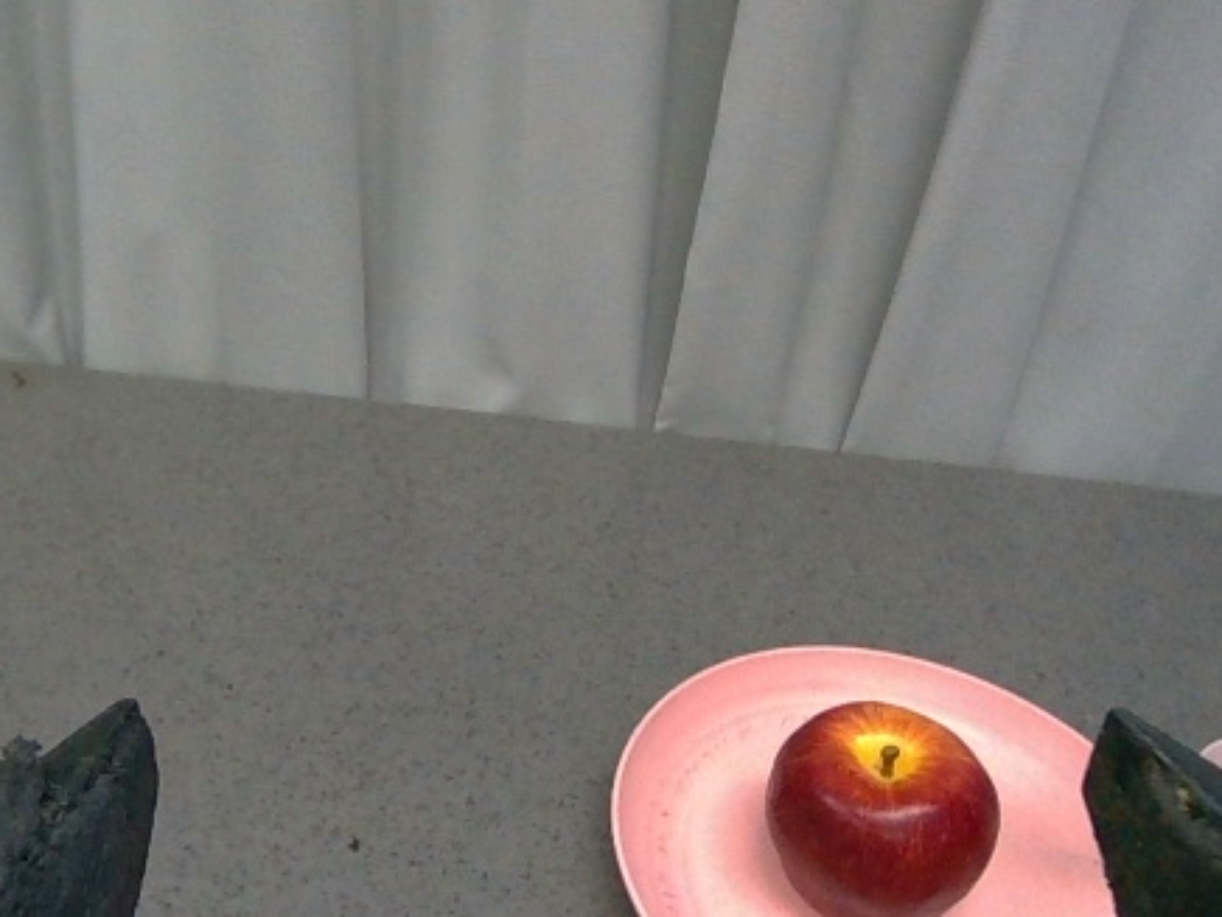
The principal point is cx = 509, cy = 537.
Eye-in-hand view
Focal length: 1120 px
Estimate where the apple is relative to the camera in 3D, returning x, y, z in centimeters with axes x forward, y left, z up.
(38.7, -12.9, -9.2)
